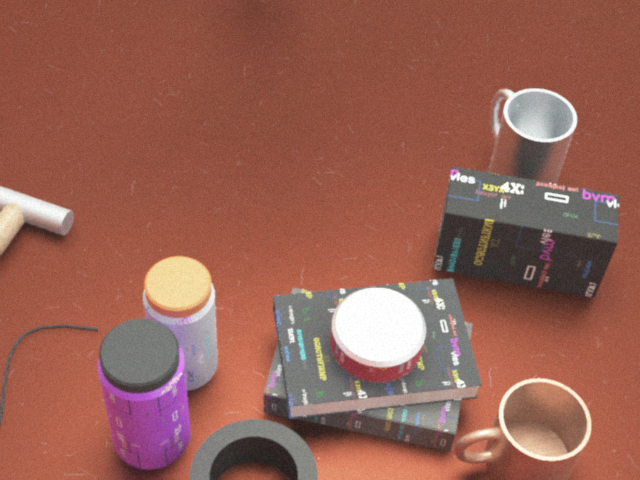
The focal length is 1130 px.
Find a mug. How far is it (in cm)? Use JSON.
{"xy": [534, 428], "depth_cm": 105.3}
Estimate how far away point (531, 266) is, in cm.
113.2
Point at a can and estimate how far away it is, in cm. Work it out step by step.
Location: (377, 335)
Endpoints: (369, 381), (385, 289)
Apparent size = sqrt((385 - 369)**2 + (381 - 289)**2) = 93 px
Physical size ~ 8.6 cm
Depth = focal length * physical size / apparent size = 1130 * 8.6 / 93 = 104.5 cm
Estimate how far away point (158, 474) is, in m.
1.011
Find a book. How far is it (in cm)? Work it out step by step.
Location: (348, 393)
Endpoints: (280, 357), (468, 336)
Apparent size = sqrt((468 - 280)**2 + (357 - 336)**2) = 189 px
Physical size ~ 17.6 cm
Depth = focal length * physical size / apparent size = 1130 * 17.6 / 189 = 105.2 cm
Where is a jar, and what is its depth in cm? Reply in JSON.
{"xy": [185, 313], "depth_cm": 96.1}
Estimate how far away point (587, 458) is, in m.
1.041
